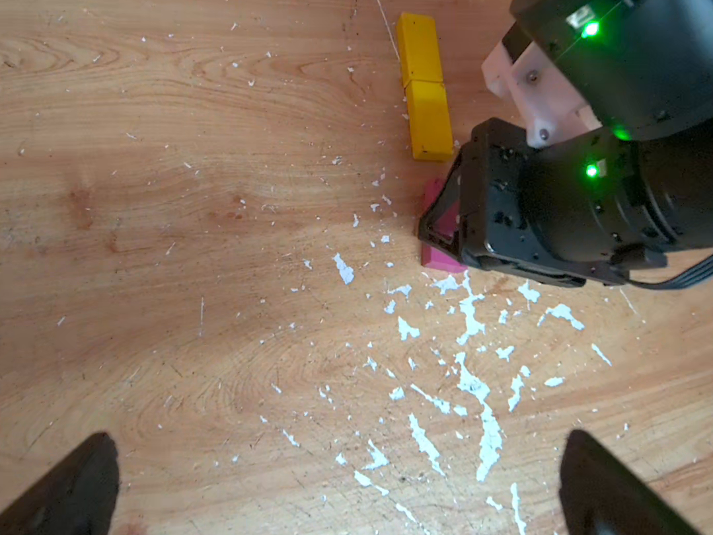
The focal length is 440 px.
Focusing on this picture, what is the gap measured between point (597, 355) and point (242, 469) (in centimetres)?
25.9

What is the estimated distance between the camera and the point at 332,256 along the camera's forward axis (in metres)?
0.300

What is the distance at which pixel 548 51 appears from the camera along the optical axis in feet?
0.449

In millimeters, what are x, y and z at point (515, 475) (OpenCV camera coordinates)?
(100, 121, 309)

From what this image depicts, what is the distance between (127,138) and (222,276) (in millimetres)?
105

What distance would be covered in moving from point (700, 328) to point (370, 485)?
0.298m

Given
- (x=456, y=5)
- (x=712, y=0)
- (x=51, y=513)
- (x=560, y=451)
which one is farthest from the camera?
(x=456, y=5)

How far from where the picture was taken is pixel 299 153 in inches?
12.09

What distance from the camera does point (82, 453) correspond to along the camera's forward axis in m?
0.089

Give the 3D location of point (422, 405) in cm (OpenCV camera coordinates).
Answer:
(4.1, 8.0, 29.9)

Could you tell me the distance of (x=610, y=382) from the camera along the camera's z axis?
34.5 centimetres

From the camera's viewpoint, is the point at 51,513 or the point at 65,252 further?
the point at 65,252

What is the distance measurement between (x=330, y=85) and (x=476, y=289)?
7.02 inches

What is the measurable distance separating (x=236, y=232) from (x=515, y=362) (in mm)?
208

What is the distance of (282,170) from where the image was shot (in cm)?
30.1

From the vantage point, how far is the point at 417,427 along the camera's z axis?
0.968 ft

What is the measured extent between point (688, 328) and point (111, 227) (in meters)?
0.435

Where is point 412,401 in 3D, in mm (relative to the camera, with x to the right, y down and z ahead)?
(35, 77, 298)

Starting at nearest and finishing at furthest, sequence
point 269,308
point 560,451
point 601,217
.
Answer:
point 601,217
point 269,308
point 560,451

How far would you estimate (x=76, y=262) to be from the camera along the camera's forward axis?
25.3 centimetres

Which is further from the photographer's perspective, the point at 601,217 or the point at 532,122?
the point at 532,122

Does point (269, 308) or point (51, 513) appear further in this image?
point (269, 308)

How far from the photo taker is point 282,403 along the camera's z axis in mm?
273
